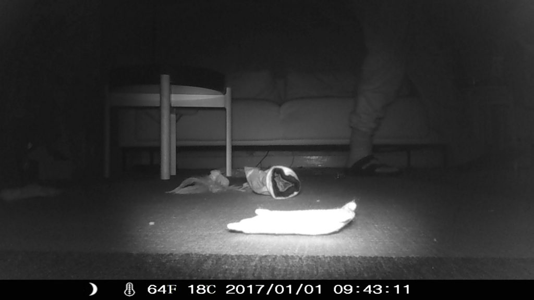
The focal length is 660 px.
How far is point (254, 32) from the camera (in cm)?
412.9
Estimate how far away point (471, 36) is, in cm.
363.1
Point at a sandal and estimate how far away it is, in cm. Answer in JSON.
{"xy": [371, 168], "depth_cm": 327.5}
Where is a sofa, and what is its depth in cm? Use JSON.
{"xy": [283, 114], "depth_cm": 367.4}
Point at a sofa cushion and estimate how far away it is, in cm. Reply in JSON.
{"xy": [319, 85], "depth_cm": 391.2}
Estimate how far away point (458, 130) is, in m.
3.569
